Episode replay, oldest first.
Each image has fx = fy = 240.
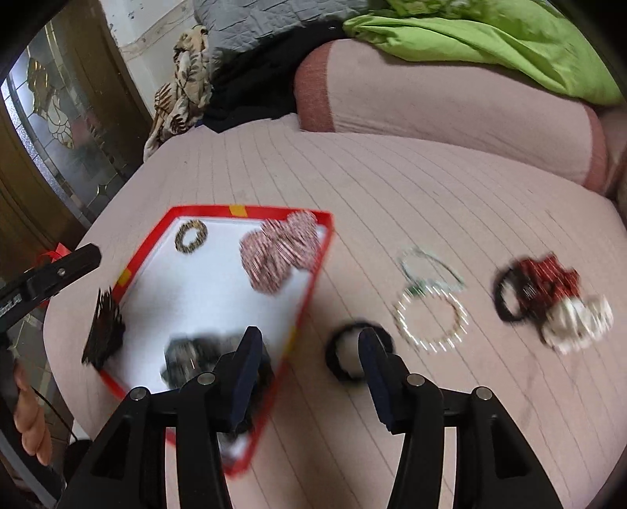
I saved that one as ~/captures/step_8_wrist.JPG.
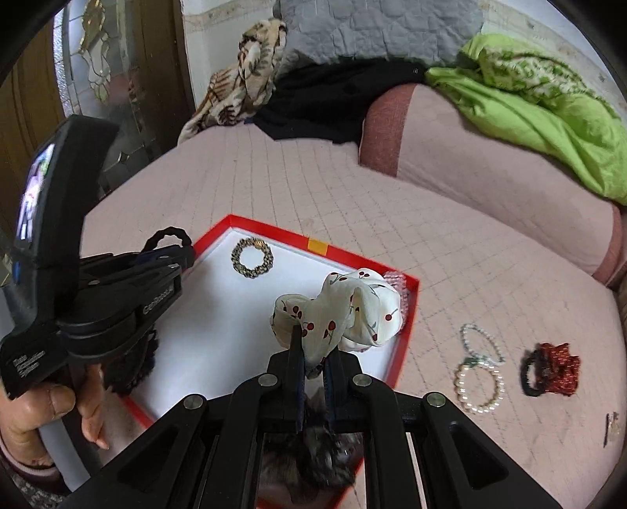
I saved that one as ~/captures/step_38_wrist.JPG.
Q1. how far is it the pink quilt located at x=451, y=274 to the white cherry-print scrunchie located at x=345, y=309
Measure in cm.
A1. around 25.3 cm

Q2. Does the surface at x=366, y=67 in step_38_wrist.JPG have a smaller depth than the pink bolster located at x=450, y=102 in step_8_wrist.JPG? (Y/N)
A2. N

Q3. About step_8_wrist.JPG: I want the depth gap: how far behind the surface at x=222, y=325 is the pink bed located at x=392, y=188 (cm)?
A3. around 7.4 cm

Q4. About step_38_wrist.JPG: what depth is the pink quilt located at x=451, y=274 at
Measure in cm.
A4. around 28.5 cm

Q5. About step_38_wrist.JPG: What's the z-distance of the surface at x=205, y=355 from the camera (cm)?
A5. around 20.8 cm

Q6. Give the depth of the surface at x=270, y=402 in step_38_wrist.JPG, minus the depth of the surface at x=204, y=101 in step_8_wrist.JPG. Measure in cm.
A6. -49.7 cm

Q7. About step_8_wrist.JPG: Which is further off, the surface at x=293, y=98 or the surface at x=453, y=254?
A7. the surface at x=293, y=98

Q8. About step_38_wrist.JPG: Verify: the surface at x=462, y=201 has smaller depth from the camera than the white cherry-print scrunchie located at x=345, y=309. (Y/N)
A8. N

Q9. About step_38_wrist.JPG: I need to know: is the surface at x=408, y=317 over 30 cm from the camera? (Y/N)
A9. N

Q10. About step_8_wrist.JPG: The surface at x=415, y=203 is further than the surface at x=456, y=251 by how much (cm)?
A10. around 4.8 cm

